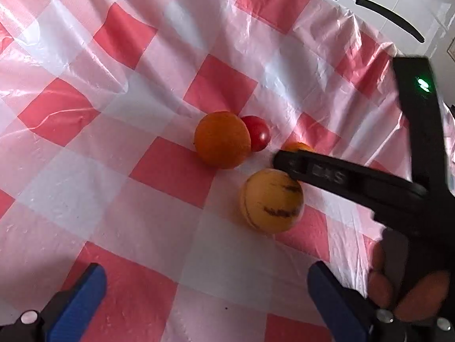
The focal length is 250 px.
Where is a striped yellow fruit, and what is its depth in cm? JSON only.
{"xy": [271, 199], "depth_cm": 14.5}
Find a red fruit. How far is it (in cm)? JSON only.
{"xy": [258, 128], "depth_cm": 21.0}
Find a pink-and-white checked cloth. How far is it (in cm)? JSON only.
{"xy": [58, 72], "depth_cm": 15.7}
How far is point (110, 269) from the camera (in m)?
0.118
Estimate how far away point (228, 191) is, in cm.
18.7
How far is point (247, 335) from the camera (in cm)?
12.0
